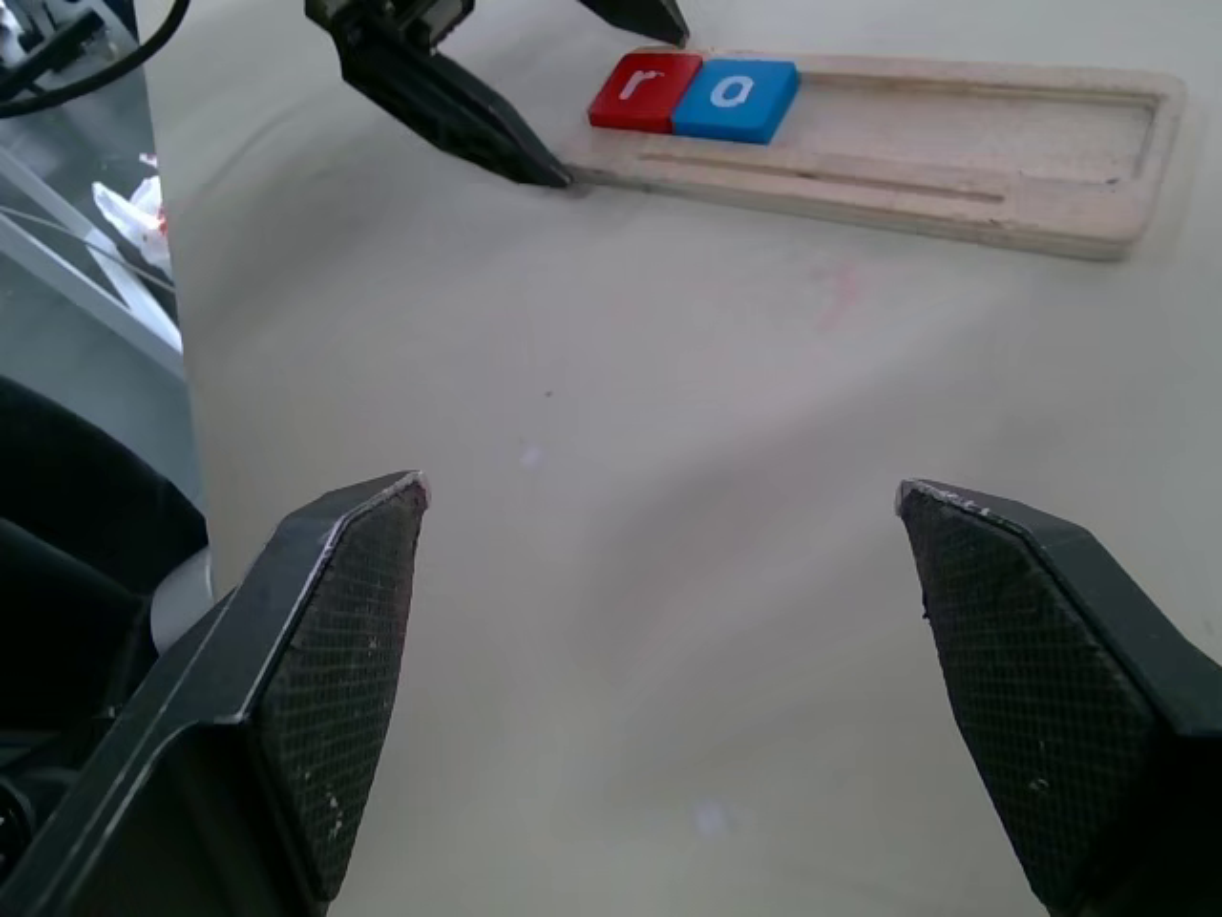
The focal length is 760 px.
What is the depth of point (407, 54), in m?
0.231
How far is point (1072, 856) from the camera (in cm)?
6.5
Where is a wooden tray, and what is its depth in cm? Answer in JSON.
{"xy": [995, 153], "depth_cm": 19.8}
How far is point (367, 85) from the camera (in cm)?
23.8
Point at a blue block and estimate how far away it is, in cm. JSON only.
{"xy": [736, 100], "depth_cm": 22.7}
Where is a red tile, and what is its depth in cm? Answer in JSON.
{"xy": [646, 85], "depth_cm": 24.3}
